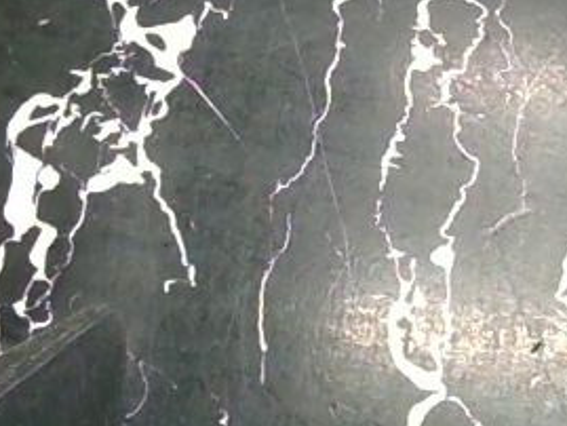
In camera coordinates, point x=511, y=5 has a depth of 12.0 inches.
Point x=319, y=53 lies at roughly 12.3 inches from the camera.
From where the picture was taken, point x=409, y=49 is about 12.1 inches away.
The Euclidean distance from point x=409, y=49 to point x=511, y=5 measures 1.5 inches.
The camera sees point x=462, y=30 at a depth of 12.0 inches.
The camera is separated from point x=270, y=410 by 11.0 inches.
Point x=243, y=264 has a depth from the camera of 11.6 inches.
In camera coordinates, point x=144, y=186 has a depth of 12.2 inches.
